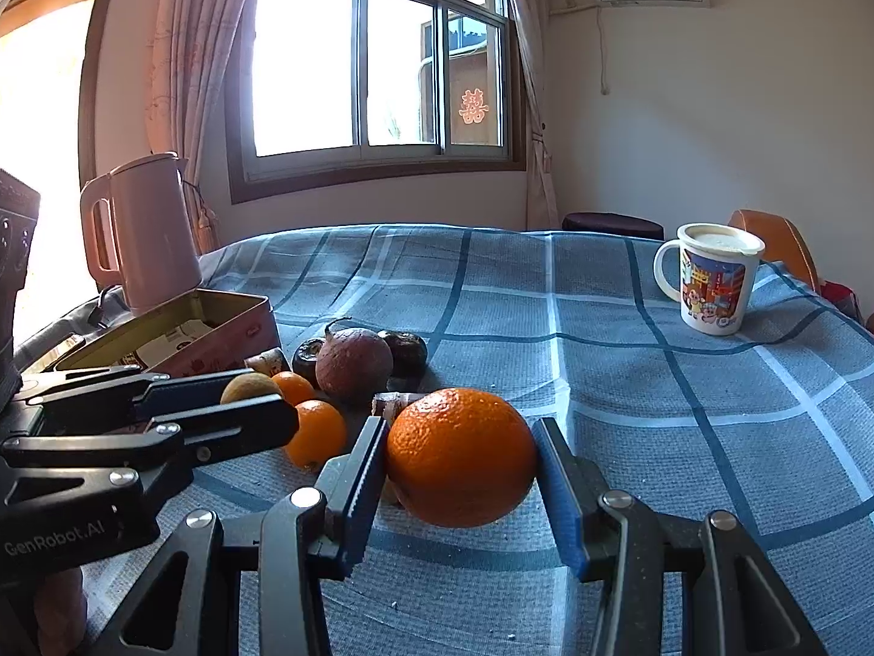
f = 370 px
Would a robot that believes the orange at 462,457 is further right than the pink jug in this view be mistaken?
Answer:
no
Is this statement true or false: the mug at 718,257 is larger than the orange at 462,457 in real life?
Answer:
true
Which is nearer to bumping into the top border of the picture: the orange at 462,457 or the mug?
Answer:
the mug
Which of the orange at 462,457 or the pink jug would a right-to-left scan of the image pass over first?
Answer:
the orange
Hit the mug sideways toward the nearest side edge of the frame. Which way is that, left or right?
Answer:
right
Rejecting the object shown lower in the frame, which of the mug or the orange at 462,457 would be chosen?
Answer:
the mug
